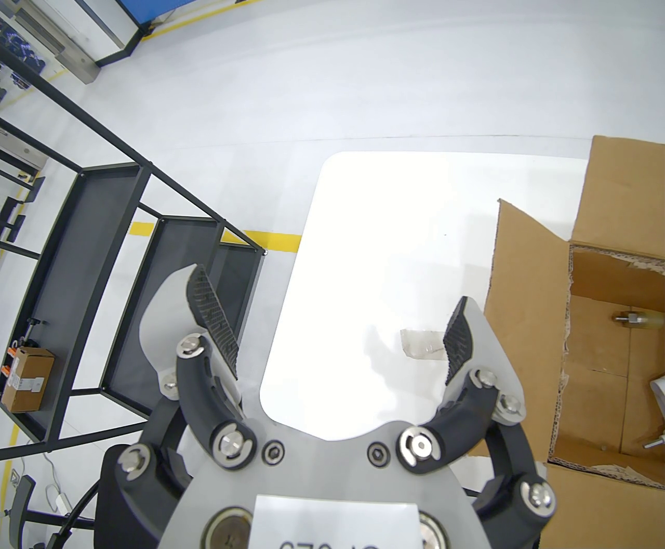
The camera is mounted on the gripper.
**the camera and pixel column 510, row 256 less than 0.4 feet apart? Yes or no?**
no

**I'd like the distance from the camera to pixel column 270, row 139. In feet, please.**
5.0 feet

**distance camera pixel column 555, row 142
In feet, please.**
3.4 feet

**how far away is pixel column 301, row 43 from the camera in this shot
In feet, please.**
5.7 feet

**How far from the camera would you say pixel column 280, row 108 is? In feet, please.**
5.2 feet

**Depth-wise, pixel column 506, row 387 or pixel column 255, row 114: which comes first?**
pixel column 506, row 387

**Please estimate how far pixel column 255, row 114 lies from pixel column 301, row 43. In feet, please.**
2.2 feet

